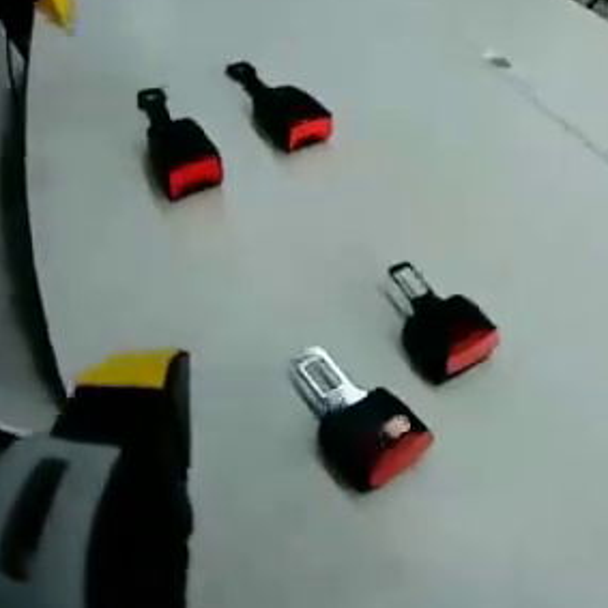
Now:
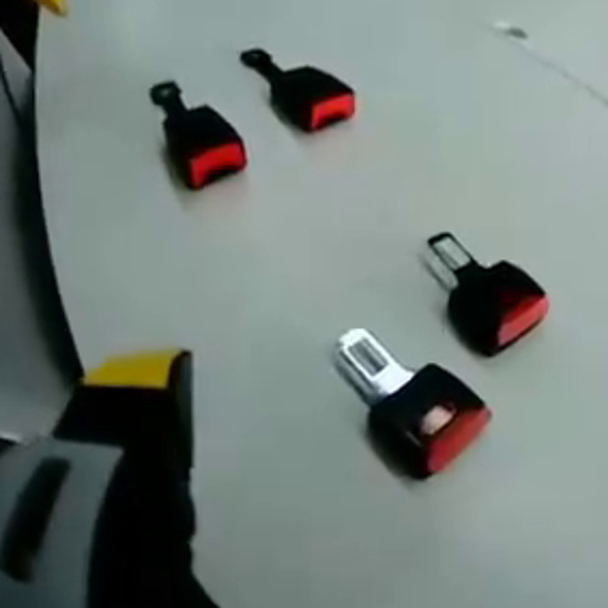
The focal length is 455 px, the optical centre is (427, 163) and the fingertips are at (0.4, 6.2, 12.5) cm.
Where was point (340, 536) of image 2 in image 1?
[286, 543]
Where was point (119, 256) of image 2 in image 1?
[97, 260]
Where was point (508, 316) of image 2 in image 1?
[457, 348]
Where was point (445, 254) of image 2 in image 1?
[404, 283]
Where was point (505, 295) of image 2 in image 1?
[456, 328]
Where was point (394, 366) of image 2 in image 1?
[347, 385]
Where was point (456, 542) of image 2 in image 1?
[402, 555]
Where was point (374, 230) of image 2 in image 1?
[342, 254]
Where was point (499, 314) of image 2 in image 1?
[448, 346]
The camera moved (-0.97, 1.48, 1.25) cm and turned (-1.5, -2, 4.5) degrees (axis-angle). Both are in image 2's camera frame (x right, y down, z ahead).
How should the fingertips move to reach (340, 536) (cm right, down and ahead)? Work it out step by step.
Match in image 1: (286, 543)
Lens distortion: too large to triangulate
Estimated depth: about 15.7 cm
Right of the camera: about -4.1 cm
Down from the camera: about 17.5 cm
Offset = (right, down, depth) - fingertips = (-4.1, 17.5, 15.7) - (0.4, 6.2, 12.5) = (-4.5, 11.3, 3.2) cm
If I closed now, would that point be between the fingertips? no
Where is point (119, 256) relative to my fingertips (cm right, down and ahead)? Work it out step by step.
Match in image 1: (97, 260)
Lens distortion: too large to triangulate
Estimated depth: about 24.1 cm
Right of the camera: about -20.0 cm
Down from the camera: about 6.1 cm
Offset = (right, down, depth) - fingertips = (-20.0, 6.1, 24.1) - (0.4, 6.2, 12.5) = (-20.4, -0.1, 11.6) cm
If I closed now, would that point be between the fingertips? no
